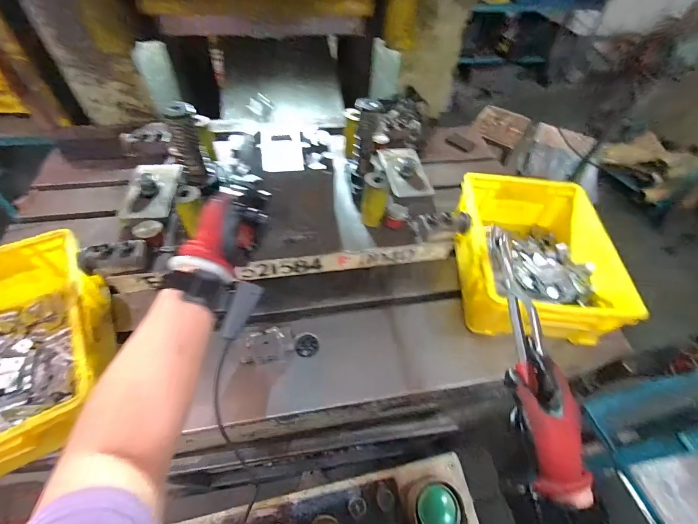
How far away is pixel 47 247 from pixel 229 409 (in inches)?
17.17

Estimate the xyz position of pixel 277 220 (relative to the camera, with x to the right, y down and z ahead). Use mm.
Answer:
(-131, -77, 612)

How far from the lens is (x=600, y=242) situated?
0.689m

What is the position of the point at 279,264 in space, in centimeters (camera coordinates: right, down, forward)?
(-12.2, 0.4, 58.0)

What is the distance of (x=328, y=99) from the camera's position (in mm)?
1315

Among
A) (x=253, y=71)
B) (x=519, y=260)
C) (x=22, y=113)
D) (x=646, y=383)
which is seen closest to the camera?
(x=519, y=260)

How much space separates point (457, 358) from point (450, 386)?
5.8 cm

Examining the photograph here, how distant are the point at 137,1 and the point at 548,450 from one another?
0.646 meters

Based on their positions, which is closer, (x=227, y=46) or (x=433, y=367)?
(x=433, y=367)

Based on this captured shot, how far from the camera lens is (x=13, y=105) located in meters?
1.105

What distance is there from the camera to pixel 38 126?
115.7 centimetres

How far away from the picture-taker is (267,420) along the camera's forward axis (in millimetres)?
560

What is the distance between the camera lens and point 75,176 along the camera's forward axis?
94.3 cm

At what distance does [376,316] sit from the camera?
65.6 cm

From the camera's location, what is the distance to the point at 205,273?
1.176 ft

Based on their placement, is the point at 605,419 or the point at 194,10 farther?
the point at 605,419

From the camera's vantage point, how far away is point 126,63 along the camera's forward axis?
828 millimetres

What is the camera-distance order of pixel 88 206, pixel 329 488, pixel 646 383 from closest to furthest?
pixel 329 488, pixel 646 383, pixel 88 206

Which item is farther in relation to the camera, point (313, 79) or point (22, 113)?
point (313, 79)

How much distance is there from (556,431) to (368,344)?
1.112 feet

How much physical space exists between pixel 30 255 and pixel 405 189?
688mm

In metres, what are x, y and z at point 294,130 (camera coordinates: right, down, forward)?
(-0.107, -0.257, 0.652)

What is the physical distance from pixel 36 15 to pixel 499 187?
110.9 centimetres
